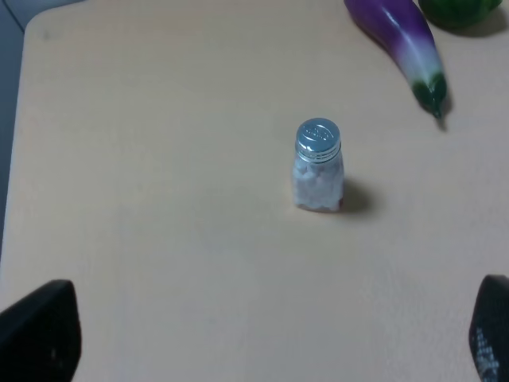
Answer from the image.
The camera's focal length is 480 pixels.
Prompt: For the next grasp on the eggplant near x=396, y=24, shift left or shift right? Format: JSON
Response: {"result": "right"}

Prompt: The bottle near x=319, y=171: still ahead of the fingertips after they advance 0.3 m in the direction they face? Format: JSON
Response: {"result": false}

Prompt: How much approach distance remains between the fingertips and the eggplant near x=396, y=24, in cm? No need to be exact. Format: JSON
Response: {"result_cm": 38}

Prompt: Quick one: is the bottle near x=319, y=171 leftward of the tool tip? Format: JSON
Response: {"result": false}

